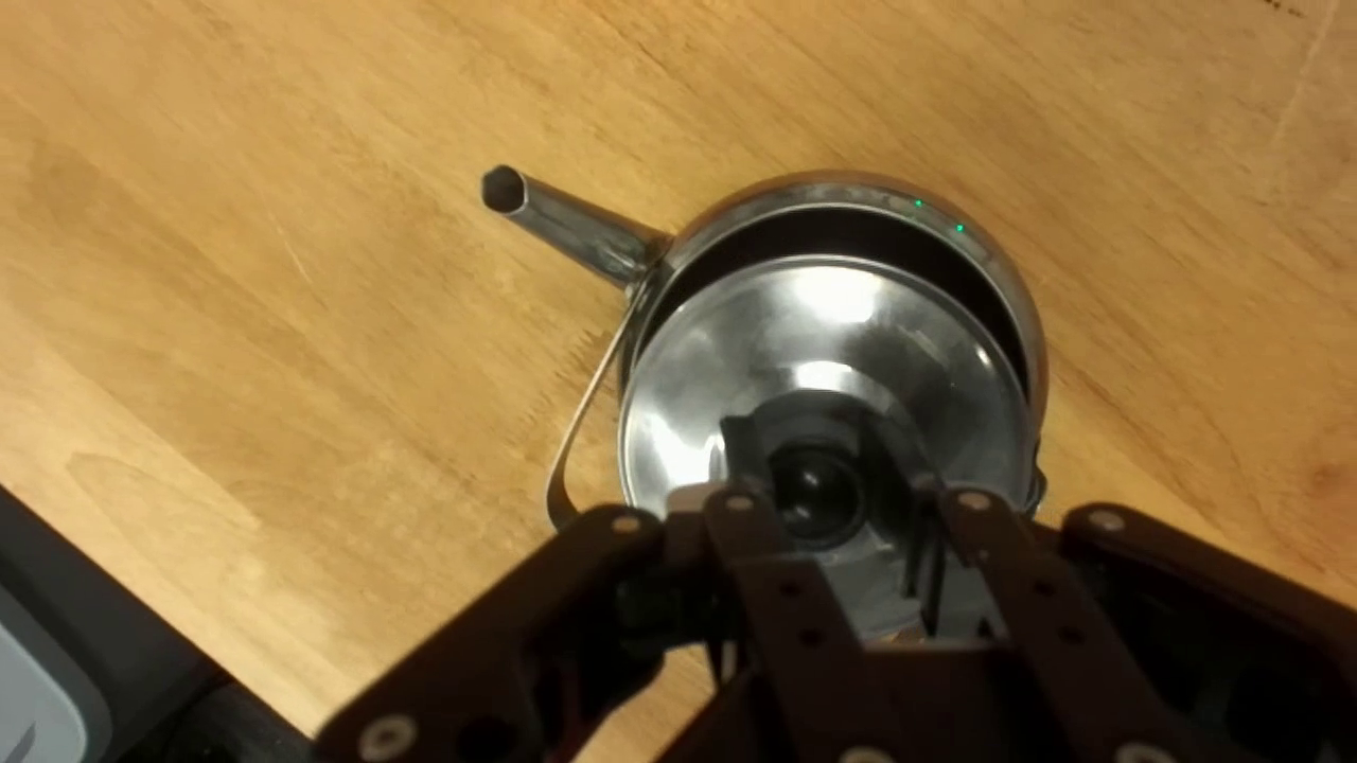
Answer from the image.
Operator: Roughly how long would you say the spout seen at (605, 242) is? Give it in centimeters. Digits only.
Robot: 4.7
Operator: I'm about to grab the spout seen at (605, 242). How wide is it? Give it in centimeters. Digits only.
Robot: 1.4
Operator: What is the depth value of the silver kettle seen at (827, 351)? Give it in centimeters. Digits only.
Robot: 17.6
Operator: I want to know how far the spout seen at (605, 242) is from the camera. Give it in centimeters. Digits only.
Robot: 20.7
